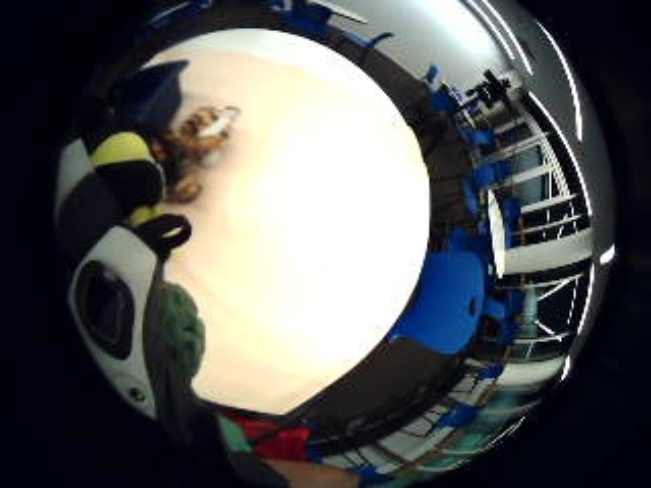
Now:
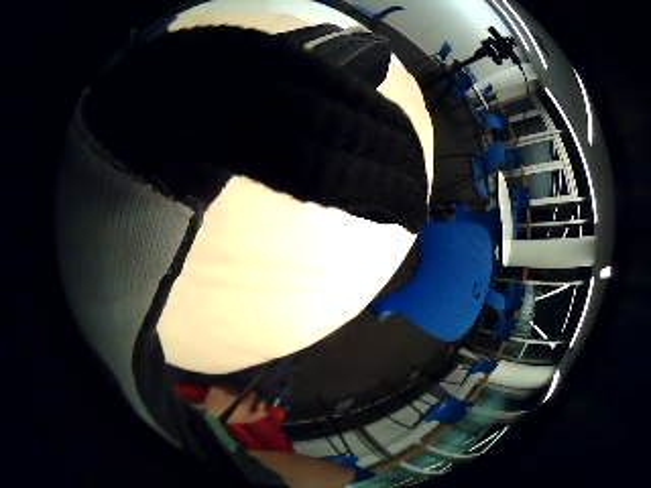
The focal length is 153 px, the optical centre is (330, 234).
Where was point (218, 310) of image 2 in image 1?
[280, 359]
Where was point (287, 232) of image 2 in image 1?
[330, 298]
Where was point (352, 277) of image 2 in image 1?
[373, 321]
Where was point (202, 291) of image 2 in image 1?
[267, 348]
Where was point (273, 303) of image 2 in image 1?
[321, 348]
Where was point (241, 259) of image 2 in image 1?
[298, 322]
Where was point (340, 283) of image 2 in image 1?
[365, 327]
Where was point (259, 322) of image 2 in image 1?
[310, 362]
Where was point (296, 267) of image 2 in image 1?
[336, 321]
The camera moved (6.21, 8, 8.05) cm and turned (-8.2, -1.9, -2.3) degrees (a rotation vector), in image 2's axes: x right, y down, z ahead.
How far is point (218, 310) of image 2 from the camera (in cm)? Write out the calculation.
Match in image 1: (280, 359)
Lens distortion: too large to triangulate
Estimated depth: about 16.3 cm
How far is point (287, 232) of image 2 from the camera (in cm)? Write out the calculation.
Match in image 1: (330, 298)
Lens distortion: small
With the camera's turn undone = (330, 298) rotated by (8.2, 1.9, 2.3) degrees = (333, 274)
Parallax in x = 333 - 287 = 46 px
Pixels from centre = 333 - 330 = 3 px
Depth = (focal length * move right - pixels from centre * move ahead) / parallax = (153 * 6.21 - 3 * 8.05) / 46 = (950.13 - 24.15) / 46 = 925.98 / 46 = 20.1 cm
